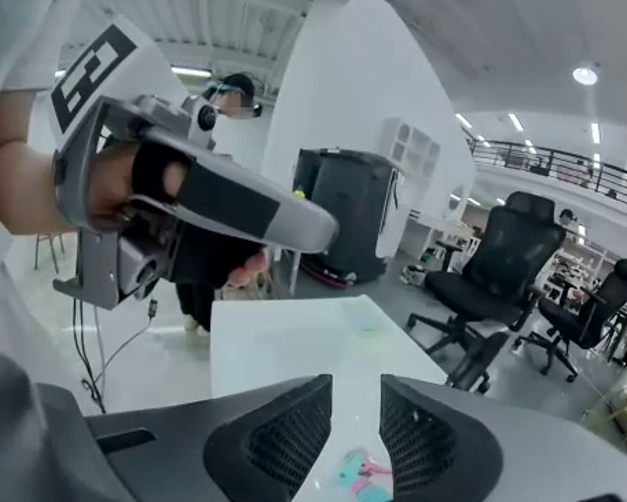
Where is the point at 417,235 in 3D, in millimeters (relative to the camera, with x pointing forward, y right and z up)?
(2808, 1510, 250)

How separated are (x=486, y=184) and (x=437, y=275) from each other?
5467mm

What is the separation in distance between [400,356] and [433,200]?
336.4 centimetres

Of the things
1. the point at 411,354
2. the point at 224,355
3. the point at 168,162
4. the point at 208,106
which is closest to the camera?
the point at 168,162

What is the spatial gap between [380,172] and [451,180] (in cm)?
266.0

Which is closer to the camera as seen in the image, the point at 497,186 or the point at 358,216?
the point at 358,216

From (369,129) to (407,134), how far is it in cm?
52.2

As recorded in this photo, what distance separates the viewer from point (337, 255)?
4.996 feet

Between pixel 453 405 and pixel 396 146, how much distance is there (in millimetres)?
2865

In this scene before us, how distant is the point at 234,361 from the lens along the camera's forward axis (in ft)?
0.96

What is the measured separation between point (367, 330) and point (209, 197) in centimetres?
42.9

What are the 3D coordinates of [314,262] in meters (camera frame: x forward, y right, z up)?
(1.661, 0.004, -0.087)

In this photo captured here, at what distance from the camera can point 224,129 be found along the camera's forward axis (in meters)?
3.47

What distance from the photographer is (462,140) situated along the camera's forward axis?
283.7cm

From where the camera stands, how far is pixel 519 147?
3.72m

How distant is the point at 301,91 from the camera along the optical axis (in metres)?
1.39

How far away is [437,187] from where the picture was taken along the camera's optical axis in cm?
296.2

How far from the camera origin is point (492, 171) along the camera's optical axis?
3888mm

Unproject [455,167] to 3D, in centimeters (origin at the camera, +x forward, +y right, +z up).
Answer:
(297.8, 237.5, 152.5)

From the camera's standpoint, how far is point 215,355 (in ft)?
0.95

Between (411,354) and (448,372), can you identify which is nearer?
(411,354)

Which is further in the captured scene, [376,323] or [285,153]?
[285,153]

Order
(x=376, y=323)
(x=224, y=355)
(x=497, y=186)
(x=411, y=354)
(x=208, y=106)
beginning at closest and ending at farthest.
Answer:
(x=208, y=106), (x=224, y=355), (x=411, y=354), (x=376, y=323), (x=497, y=186)
